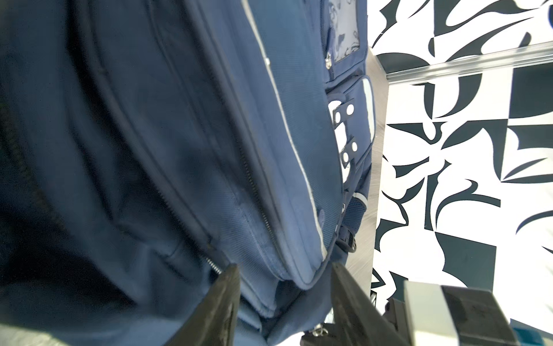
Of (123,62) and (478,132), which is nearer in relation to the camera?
(123,62)

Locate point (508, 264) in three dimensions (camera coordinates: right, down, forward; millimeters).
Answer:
(598, 247, 513)

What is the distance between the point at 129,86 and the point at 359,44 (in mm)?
328

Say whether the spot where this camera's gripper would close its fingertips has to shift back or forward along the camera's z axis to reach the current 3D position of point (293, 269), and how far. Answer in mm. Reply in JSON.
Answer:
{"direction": "forward", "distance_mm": 50}

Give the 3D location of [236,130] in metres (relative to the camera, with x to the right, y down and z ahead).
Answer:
(-0.025, -0.018, 0.104)

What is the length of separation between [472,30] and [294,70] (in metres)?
0.598

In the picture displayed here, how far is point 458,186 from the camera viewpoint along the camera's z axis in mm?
585

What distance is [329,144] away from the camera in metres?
0.217

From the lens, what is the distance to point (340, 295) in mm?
85

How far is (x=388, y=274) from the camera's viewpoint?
27.10 inches

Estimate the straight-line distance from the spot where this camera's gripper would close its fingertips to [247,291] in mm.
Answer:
70

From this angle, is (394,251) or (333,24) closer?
(333,24)

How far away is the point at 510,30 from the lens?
459 mm

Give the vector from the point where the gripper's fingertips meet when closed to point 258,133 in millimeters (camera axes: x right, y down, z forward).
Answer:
(-13, -68, 15)

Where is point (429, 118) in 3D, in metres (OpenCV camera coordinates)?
(0.486, -0.146, 0.645)

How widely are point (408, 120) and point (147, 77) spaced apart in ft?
2.573

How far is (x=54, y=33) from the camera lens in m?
0.069

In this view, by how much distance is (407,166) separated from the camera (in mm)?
673

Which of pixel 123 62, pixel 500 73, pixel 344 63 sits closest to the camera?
pixel 123 62

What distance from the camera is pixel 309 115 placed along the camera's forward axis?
18.4 cm

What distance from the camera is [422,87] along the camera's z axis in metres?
0.660

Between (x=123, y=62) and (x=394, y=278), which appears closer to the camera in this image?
(x=123, y=62)

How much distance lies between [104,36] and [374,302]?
2.970 feet

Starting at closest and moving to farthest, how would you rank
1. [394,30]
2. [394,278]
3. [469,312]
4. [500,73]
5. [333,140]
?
[469,312]
[333,140]
[394,30]
[500,73]
[394,278]

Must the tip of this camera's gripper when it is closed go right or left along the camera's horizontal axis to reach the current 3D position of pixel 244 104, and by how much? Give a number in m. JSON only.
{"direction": "left", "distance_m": 0.019}

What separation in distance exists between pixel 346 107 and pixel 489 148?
0.558 meters

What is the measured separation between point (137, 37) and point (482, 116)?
809mm
